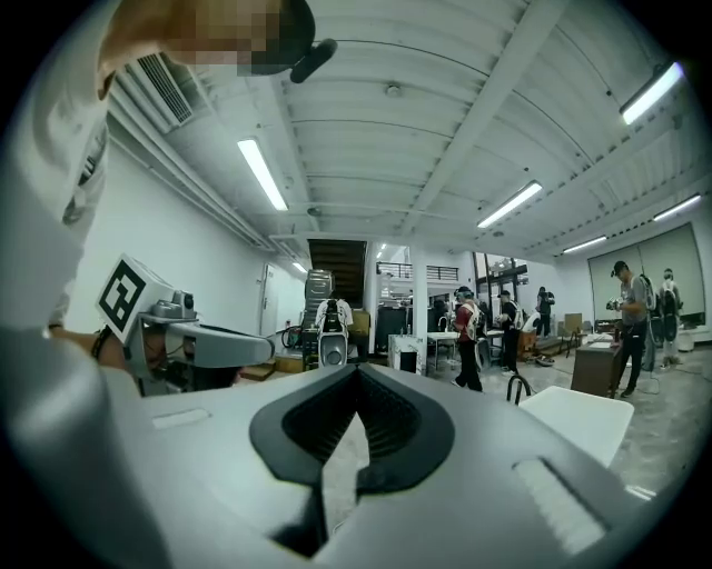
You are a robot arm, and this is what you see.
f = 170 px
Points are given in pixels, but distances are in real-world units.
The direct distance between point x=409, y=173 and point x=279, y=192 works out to 1.58 metres.
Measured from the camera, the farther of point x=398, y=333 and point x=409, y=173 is point x=398, y=333.
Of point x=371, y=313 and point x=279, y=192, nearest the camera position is point x=279, y=192.
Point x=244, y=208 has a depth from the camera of 2.46 metres.
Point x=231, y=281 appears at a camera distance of 2.72 metres.
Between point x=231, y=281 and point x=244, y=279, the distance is 0.41 metres.
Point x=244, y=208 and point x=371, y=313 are 3.01 metres apart.
